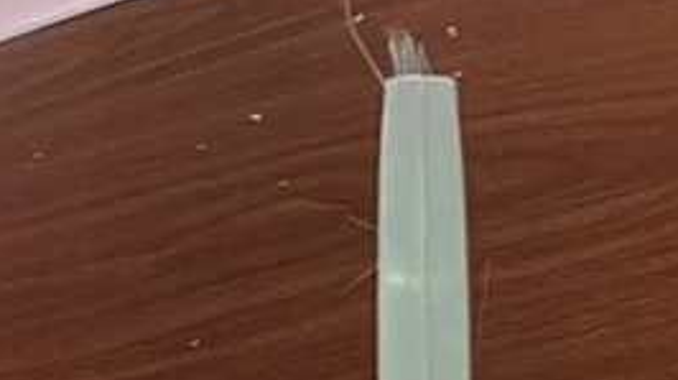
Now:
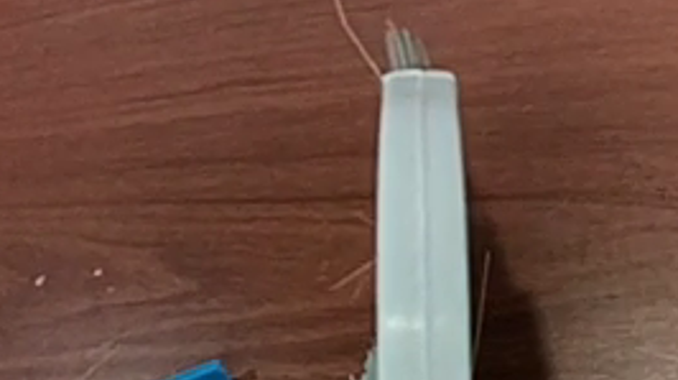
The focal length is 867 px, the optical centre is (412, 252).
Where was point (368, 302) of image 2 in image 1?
out of view
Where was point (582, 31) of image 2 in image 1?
out of view
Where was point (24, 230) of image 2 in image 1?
out of view
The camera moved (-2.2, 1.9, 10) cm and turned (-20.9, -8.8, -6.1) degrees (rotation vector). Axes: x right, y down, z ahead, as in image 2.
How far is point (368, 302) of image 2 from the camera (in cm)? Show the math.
Match in image 1: out of view, so can't triangulate
Estimated depth ≈ 20.9 cm
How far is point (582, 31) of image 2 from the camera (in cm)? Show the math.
Match in image 1: out of view, so can't triangulate
Estimated depth ≈ 21.7 cm
